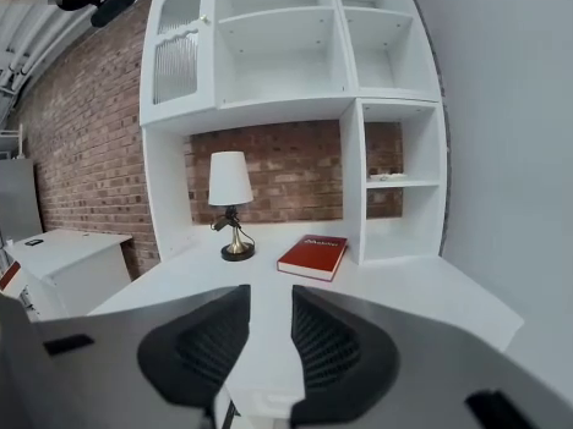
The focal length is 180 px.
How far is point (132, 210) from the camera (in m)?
0.996
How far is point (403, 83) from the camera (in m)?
0.576
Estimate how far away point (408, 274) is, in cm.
44.2
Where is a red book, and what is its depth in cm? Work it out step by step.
Position in the image: (314, 256)
Edge pixels: (289, 250), (341, 260)
Apparent size = sqrt((341 - 289)**2 + (260 - 250)**2) = 53 px
Physical size ~ 17.3 cm
Distance = focal length * physical size / apparent size = 180 * 17.3 / 53 = 58.8 cm
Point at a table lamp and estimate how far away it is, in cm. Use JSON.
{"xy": [230, 194], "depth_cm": 58.8}
